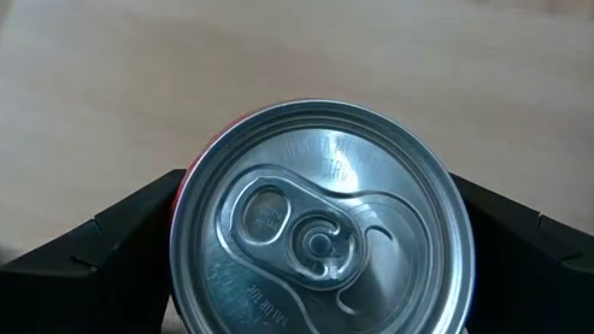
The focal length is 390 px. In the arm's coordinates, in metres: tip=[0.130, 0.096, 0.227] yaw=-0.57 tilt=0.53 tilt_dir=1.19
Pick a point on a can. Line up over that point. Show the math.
Can: pixel (322, 216)
Where the gripper would land: (306, 188)
Error right in the image ≈ 0.004 m
Error up in the image ≈ -0.006 m
Image right, in the arm's axes = (cos(yaw), sin(yaw)) = (cos(-0.57), sin(-0.57)) = (0.842, -0.540)
Image up, in the arm's axes = (-sin(yaw), cos(yaw)) = (0.540, 0.842)
Move = error right × image right + error up × image up = 0.004 × (0.842, -0.540) + (-0.006) × (0.540, 0.842) = (0.000, -0.007) m
New position = tip + move = (0.130, 0.096) + (0.000, -0.007) = (0.130, 0.089) m
Length of the move = √(0.000² + (-0.007)²) = 0.007 m
Lined up before moving (within 0.02 m)? 0.007 < 0.02, so yes
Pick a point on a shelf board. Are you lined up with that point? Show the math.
Shelf board: pixel (242, 57)
Where the gripper would land: (306, 188)
Error right in the image ≈ -0.036 m
Error up in the image ≈ 0.072 m
Image right, in the arm's axes = (cos(yaw), sin(yaw)) = (cos(-0.57), sin(-0.57)) = (0.842, -0.540)
Image up, in the arm's axes = (-sin(yaw), cos(yaw)) = (0.540, 0.842)
Move = error right × image right + error up × image up = -0.036 × (0.842, -0.540) + 0.072 × (0.540, 0.842) = (0.009, 0.080) m
New position = tip + move = (0.130, 0.096) + (0.009, 0.080) = (0.139, 0.176) m
Length of the move = √(0.009² + 0.080²) = 0.081 m
Lined up (within 0.02 m)? 0.081 ≥ 0.02, so no
